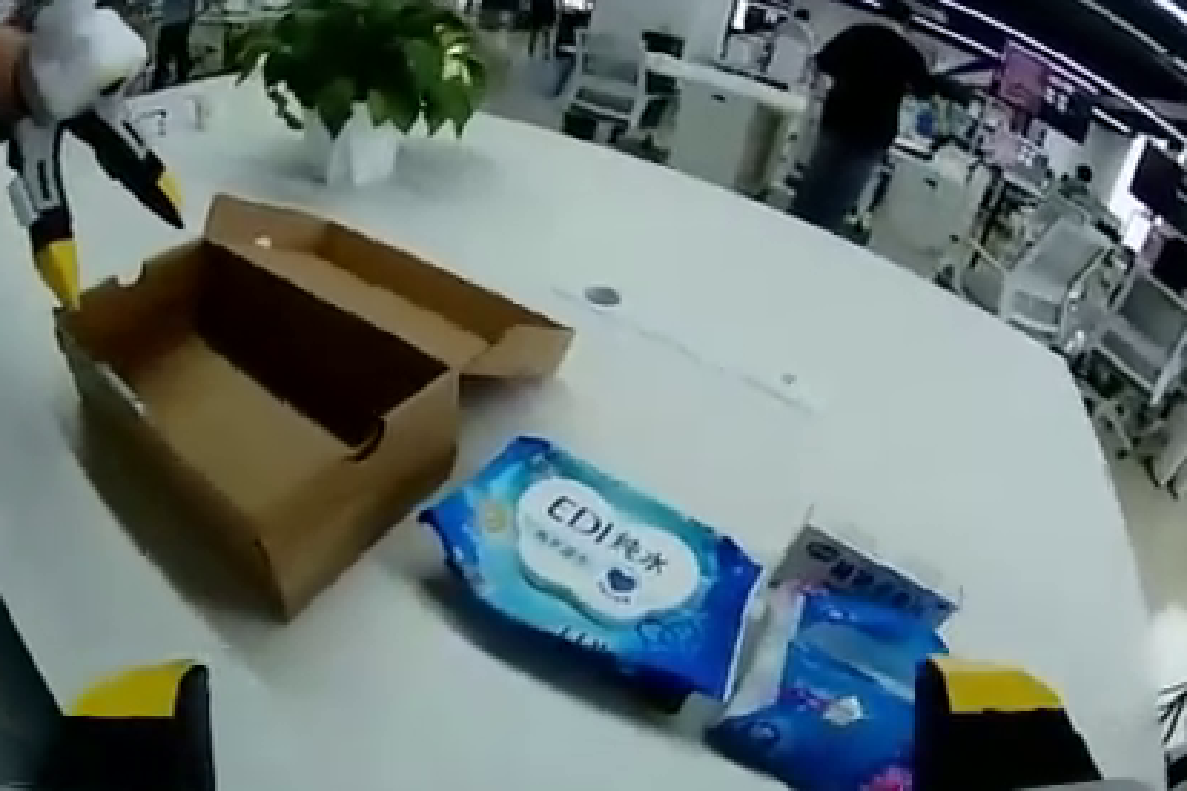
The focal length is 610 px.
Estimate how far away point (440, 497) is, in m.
0.39
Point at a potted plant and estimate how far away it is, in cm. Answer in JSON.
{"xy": [359, 61], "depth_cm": 65.4}
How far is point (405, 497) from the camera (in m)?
0.36
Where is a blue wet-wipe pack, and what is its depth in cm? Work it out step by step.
Location: (574, 554)
Edge pixels: (453, 490), (737, 640)
Size in pixels = √((737 - 453)² + (640 - 490)²) = 321 px
True size ≈ 17.4 cm
Depth = focal length × true size / size in pixels = 610 × 17.4 / 321 = 33.1 cm
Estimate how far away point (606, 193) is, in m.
0.91
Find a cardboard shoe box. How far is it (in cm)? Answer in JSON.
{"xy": [282, 359], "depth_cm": 43.4}
